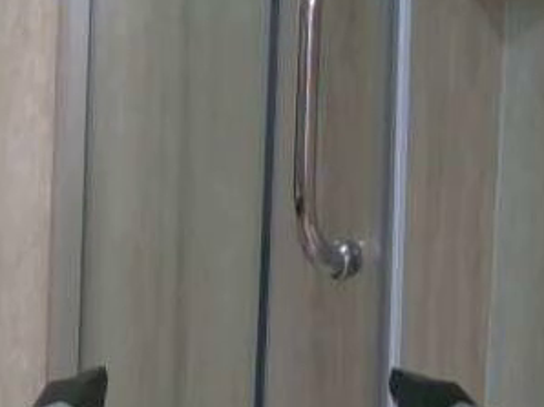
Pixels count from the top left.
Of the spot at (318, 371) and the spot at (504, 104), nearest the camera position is the spot at (318, 371).
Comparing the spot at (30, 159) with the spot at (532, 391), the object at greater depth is the spot at (532, 391).
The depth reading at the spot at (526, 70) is 1.135m.
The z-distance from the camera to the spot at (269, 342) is 0.386m.
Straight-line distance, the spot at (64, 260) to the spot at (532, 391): 0.828m.
